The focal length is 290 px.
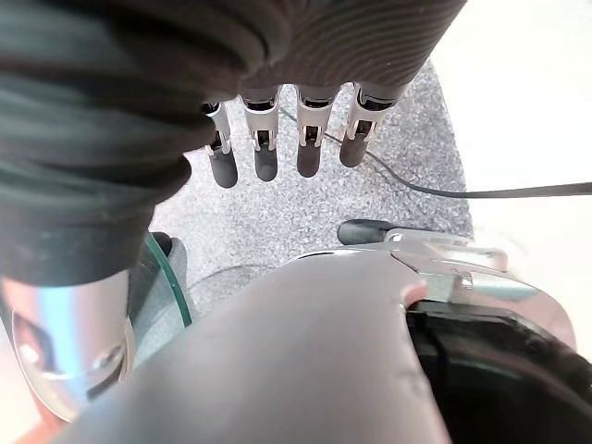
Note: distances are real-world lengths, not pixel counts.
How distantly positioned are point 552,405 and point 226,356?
12.7 centimetres

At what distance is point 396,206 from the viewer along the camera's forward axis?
635mm

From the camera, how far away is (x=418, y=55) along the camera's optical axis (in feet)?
0.26

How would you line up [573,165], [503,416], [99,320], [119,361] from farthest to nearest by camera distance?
[573,165]
[503,416]
[119,361]
[99,320]

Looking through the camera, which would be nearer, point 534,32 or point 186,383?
point 186,383

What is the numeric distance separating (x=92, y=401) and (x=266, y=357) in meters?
0.05

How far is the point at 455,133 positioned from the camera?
1.978ft

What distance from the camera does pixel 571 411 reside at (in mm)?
107

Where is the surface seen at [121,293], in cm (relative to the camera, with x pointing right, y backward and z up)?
(-3.7, -6.7, -1.3)

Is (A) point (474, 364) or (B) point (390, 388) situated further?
(A) point (474, 364)

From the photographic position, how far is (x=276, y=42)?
0.06 meters

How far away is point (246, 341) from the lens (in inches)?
3.51

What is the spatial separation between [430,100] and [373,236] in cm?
30.5

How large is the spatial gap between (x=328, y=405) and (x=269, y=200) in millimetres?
652

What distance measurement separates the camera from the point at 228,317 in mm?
100

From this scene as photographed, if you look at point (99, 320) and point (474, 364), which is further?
point (474, 364)

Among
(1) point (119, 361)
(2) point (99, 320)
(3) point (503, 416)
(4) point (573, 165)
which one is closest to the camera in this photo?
(2) point (99, 320)

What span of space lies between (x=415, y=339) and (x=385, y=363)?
0.02 metres

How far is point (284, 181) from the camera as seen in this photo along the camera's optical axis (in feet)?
2.29

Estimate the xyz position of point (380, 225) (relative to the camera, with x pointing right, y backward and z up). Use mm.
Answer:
(209, -620, 22)

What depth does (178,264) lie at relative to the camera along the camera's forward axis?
787 millimetres

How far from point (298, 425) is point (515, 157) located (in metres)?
0.72

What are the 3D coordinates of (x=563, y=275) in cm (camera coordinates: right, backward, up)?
(55.4, -57.1, -7.8)
